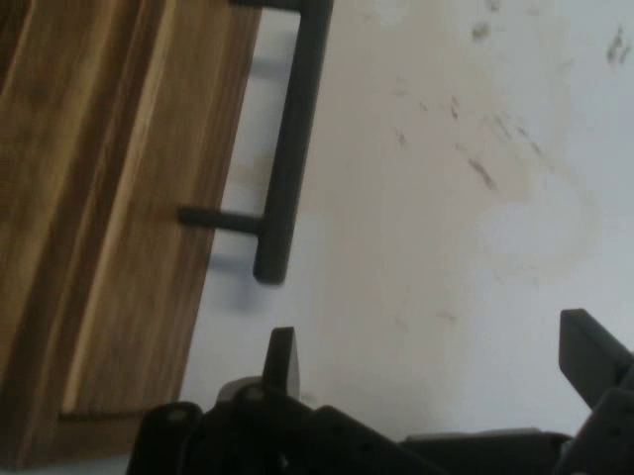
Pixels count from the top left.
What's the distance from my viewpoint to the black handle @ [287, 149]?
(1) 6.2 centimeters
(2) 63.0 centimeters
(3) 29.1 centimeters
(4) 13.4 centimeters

3

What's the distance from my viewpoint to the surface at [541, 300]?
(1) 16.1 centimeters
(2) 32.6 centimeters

2

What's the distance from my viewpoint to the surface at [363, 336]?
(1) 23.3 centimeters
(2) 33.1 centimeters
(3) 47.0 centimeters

2

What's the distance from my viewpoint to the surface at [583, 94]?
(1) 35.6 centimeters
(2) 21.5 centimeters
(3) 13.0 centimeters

1

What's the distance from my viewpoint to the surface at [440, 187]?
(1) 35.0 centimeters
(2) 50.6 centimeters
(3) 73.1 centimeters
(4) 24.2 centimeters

1

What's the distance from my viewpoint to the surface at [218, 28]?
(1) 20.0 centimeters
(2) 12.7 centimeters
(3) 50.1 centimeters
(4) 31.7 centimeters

4

